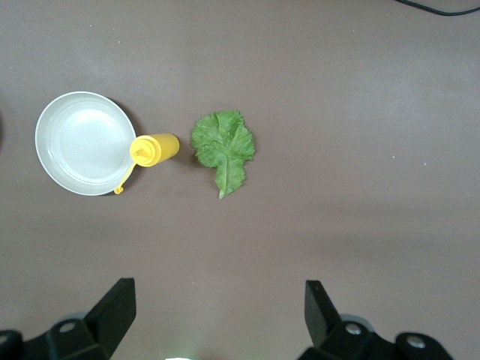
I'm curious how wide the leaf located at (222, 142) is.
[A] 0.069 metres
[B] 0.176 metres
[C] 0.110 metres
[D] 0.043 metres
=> C
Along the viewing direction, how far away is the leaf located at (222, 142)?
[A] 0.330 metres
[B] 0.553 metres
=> B
